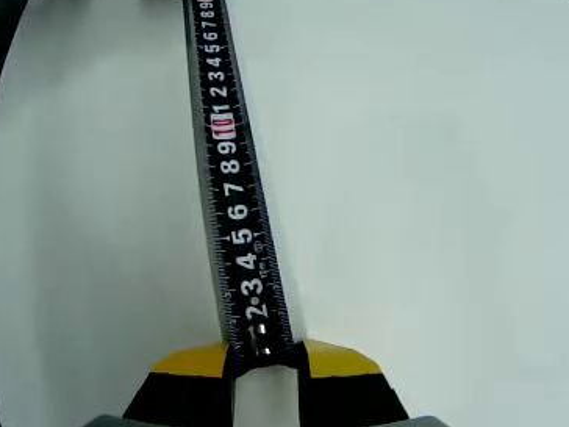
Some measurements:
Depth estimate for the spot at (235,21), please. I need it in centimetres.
17.3 centimetres
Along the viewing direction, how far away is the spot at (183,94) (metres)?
0.159 metres
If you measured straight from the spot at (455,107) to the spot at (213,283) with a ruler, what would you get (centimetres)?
15.9 centimetres
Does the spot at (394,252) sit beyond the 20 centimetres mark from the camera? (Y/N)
N
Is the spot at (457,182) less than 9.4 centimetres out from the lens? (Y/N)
N
